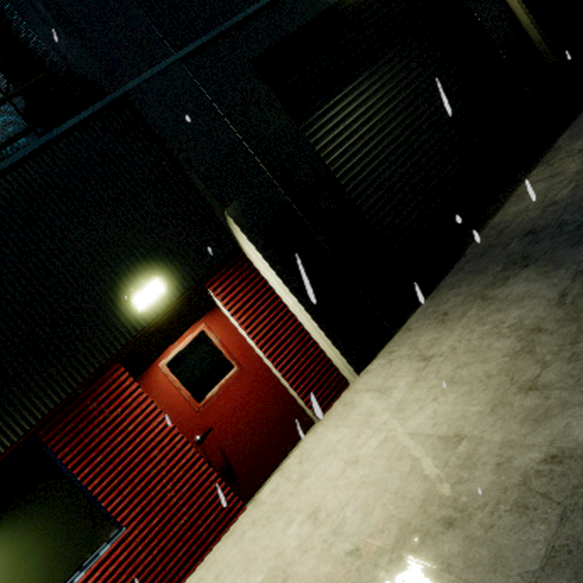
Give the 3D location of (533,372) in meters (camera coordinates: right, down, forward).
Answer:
(2.20, 0.76, 5.32)

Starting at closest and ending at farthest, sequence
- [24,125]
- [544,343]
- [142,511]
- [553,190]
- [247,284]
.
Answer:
[544,343] < [142,511] < [247,284] < [553,190] < [24,125]

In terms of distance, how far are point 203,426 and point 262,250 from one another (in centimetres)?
242

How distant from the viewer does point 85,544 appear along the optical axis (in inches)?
230

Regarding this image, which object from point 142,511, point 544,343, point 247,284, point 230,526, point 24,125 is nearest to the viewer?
point 544,343

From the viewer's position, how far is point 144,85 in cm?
680

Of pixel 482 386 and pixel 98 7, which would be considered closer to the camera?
pixel 482 386

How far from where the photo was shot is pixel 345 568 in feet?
15.3

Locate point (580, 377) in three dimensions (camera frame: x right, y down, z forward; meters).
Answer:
(2.39, 0.73, 4.86)

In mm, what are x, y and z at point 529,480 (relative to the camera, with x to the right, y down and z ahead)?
(1736, 1418, 4254)

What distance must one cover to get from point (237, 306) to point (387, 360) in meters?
2.17

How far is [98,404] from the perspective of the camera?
19.9ft

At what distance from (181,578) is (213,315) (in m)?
3.18

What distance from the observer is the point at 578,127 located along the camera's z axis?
1055cm

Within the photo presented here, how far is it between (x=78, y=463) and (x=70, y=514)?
575mm

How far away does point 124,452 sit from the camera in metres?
6.11

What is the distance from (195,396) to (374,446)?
230 cm

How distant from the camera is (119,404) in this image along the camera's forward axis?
6.17 meters

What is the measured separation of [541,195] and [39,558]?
8592 mm

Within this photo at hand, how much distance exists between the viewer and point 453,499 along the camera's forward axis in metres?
4.57

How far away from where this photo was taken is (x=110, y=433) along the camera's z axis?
6067mm

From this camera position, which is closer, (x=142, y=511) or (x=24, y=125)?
(x=142, y=511)

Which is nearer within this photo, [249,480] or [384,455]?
[384,455]
